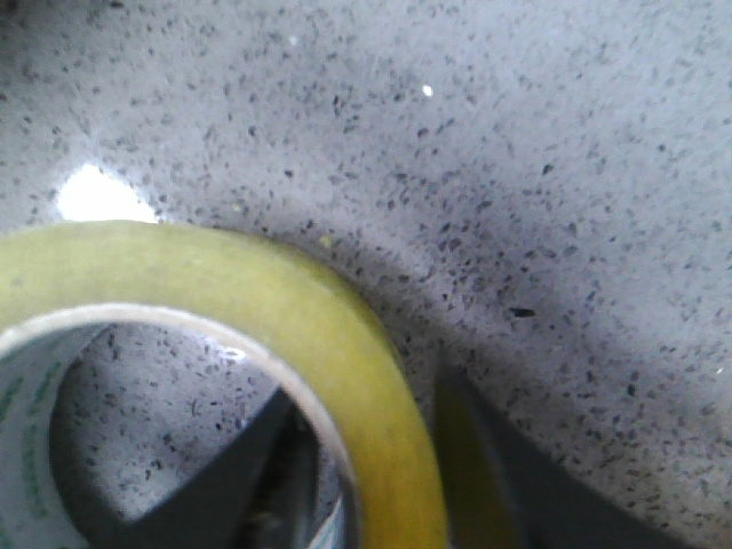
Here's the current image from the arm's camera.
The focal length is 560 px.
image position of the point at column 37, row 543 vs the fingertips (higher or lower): lower
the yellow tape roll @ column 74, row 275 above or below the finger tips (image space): above
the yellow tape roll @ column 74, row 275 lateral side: left
